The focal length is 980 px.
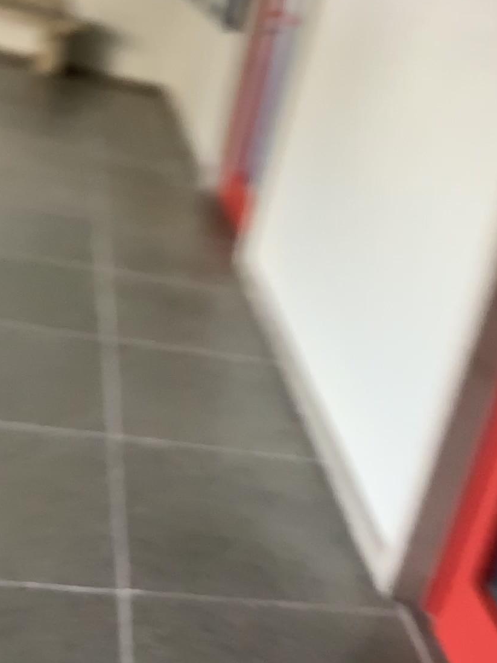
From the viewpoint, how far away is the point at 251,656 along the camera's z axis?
214 centimetres

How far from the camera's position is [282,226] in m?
4.17

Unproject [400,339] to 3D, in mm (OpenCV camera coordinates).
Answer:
(419, 22, 2687)

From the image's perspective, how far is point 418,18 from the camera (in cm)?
295

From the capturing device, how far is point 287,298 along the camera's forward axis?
386 centimetres

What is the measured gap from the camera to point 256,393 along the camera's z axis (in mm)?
3320

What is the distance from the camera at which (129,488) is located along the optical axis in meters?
2.61

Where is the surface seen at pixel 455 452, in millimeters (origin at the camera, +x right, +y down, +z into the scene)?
(490, 287, 2329)

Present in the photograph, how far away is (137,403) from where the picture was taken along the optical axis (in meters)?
3.06

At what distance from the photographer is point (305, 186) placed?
155 inches

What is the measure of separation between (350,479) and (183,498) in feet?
1.70

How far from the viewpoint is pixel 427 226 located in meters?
2.64

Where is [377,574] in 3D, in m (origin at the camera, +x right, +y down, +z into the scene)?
(0.32, 0.61, 2.49)
